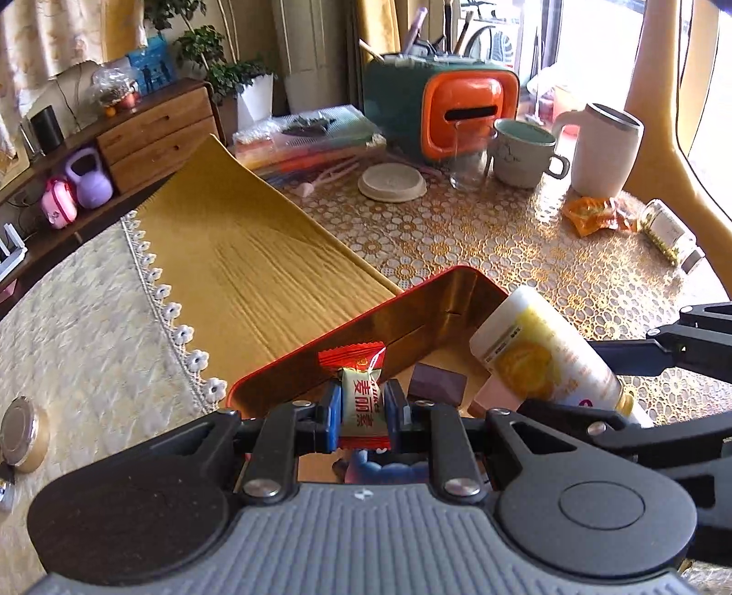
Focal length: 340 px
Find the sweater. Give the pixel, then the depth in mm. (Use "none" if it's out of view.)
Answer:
none
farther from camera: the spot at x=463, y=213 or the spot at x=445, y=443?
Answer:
spot at x=463, y=213
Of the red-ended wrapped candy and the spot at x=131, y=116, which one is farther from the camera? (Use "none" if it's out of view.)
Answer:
spot at x=131, y=116
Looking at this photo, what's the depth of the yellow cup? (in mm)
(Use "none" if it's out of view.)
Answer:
none
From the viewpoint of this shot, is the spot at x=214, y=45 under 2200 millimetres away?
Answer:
Yep.
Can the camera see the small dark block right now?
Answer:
Yep.
